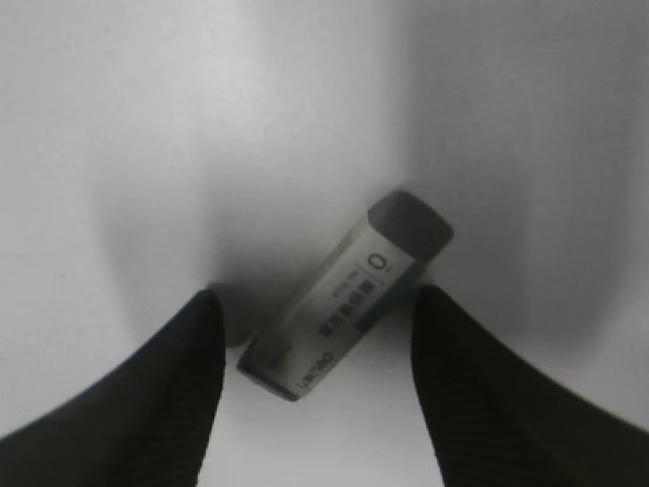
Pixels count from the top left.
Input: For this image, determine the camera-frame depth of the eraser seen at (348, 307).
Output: The depth is 11.2 centimetres.
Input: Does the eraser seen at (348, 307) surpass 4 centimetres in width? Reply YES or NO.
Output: NO
